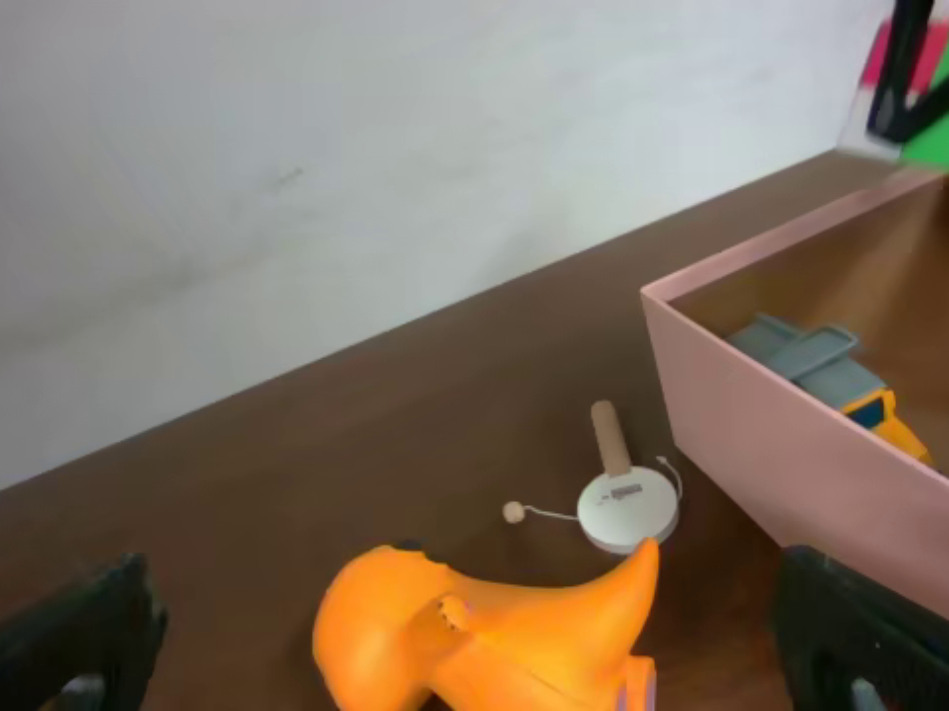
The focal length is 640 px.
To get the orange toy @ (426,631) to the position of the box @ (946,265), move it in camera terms 27.4 cm to the right, 15.0 cm up and 11.1 cm forward.
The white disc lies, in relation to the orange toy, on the right side of it in the image.
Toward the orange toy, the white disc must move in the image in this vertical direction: down.
